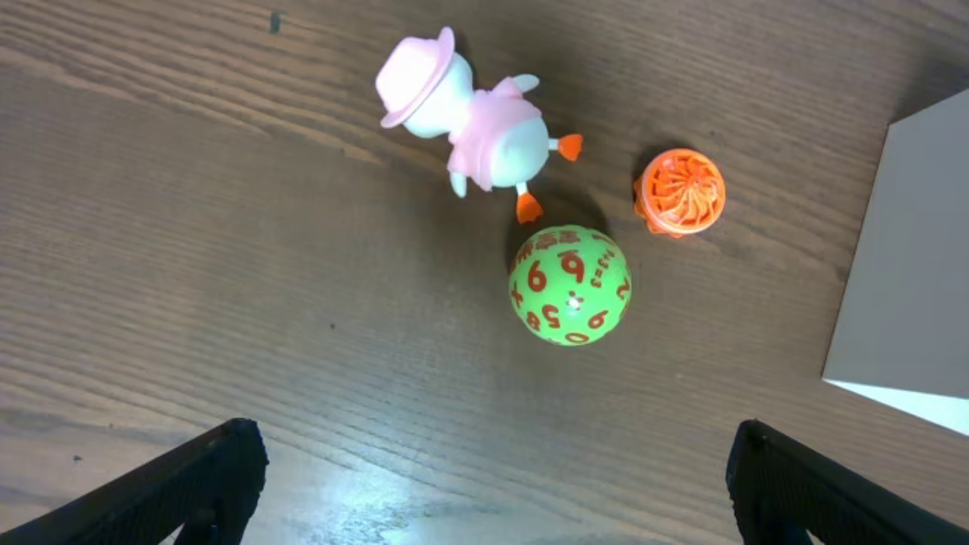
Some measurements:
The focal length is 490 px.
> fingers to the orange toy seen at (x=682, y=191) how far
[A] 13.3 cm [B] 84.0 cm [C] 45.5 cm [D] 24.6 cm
[D] 24.6 cm
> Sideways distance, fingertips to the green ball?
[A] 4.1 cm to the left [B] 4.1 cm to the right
[B] 4.1 cm to the right
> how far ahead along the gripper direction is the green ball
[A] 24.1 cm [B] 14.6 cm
[B] 14.6 cm
